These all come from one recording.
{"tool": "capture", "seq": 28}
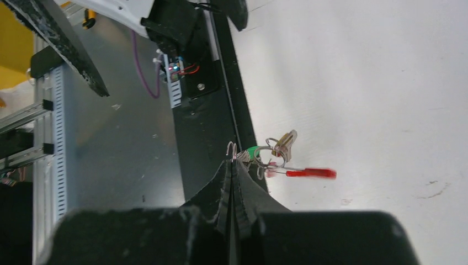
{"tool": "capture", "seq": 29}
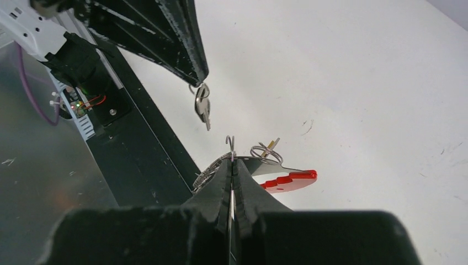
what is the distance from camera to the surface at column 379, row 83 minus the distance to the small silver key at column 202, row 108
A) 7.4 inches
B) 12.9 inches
B
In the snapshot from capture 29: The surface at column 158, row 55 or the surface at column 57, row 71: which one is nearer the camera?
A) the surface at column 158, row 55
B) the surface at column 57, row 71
A
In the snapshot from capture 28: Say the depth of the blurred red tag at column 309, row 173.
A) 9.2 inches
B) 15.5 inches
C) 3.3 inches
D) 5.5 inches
B
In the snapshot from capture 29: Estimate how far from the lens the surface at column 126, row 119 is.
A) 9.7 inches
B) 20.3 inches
B
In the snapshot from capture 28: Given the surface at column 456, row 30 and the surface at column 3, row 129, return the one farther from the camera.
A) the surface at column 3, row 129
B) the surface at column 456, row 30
A
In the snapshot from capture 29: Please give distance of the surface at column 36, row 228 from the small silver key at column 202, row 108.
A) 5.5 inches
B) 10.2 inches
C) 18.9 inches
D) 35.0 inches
C
